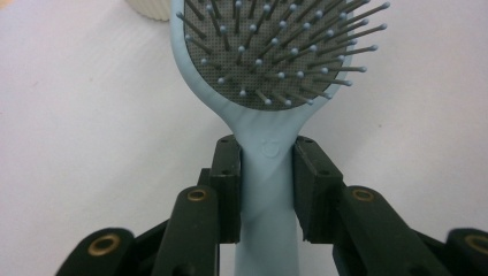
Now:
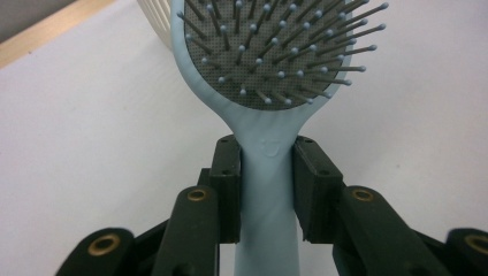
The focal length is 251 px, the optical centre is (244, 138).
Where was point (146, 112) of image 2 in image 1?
[114, 82]
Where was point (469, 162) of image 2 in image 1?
[454, 119]
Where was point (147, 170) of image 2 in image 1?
[118, 144]
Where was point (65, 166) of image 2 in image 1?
[30, 144]
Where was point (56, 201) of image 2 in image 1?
[24, 181]
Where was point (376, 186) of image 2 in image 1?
[358, 149]
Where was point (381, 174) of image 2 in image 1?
[363, 135]
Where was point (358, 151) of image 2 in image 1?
[339, 112]
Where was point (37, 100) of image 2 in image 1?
out of view
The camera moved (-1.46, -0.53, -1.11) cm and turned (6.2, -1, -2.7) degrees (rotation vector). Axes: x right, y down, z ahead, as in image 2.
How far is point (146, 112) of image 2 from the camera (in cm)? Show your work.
Match in image 1: (114, 82)
Lens distortion: small
Corrected for the turn = (114, 82) rotated by (-6.2, 1, 2.7) degrees = (124, 105)
Shift in x = 124 - 146 = -22 px
Pixels from centre = 124 - 244 = -120 px
Depth = (focal length * move right - pixels from centre * move ahead) / shift = (251 * (-1.46) - (-120) * (-1.11)) / (-22) = (-366.46 - 133.2) / (-22) = -499.66 / (-22) = 22.7 cm
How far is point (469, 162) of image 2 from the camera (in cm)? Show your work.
Match in image 1: (454, 119)
Lens distortion: small
Corrected for the turn = (454, 119) rotated by (-6.2, 1, 2.7) degrees = (462, 156)
Shift in x = 462 - 469 = -7 px, too small to triangulate
Depth by eye ~ 16.8 cm
